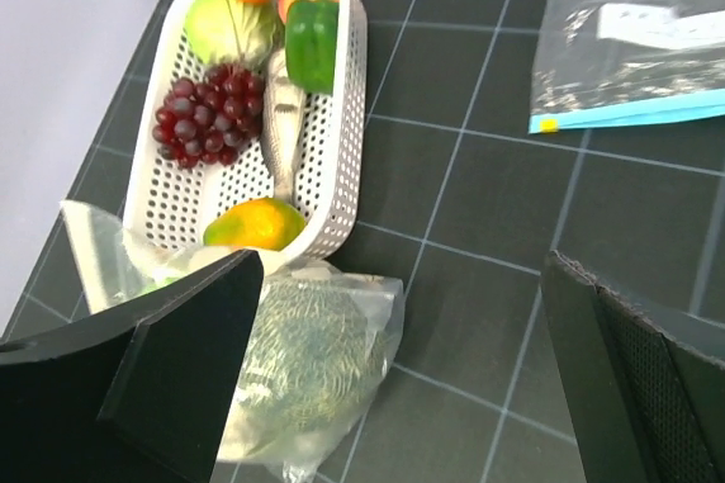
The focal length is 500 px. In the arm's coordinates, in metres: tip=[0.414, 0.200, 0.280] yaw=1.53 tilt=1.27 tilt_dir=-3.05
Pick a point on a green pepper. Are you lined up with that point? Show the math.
Green pepper: pixel (311, 34)
Where the gripper would land if lowered vertically: (543, 343)
Error right in the picture: about -0.161 m
Error up in the picture: about 0.263 m
Picture right, in the arm's axes = (cos(yaw), sin(yaw)) = (cos(1.53), sin(1.53)) = (0.041, 0.999)
Picture up, in the arm's axes = (-sin(yaw), cos(yaw)) = (-0.999, 0.041)
Move = error right * picture right + error up * picture up = -0.161 * (0.041, 0.999) + 0.263 * (-0.999, 0.041) = (-0.269, -0.150) m
Goal = tip + move = (0.414, 0.200) + (-0.269, -0.150) = (0.145, 0.050) m
Length of the move = sqrt((-0.269)^2 + (-0.150)^2) = 0.308 m
Lined up (within 0.02 m)? 0.308 >= 0.02, so no
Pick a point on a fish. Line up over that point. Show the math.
Fish: pixel (285, 100)
Where the gripper would land if lowered vertically: (543, 343)
Error right in the picture: about -0.223 m
Error up in the picture: about 0.239 m
Picture right, in the arm's axes = (cos(yaw), sin(yaw)) = (cos(1.53), sin(1.53)) = (0.041, 0.999)
Picture up, in the arm's axes = (-sin(yaw), cos(yaw)) = (-0.999, 0.041)
Move = error right * picture right + error up * picture up = -0.223 * (0.041, 0.999) + 0.239 * (-0.999, 0.041) = (-0.248, -0.213) m
Goal = tip + move = (0.414, 0.200) + (-0.248, -0.213) = (0.166, -0.013) m
Length of the move = sqrt((-0.248)^2 + (-0.213)^2) = 0.327 m
Lined up before moving (within 0.02 m)? 0.327 >= 0.02, so no
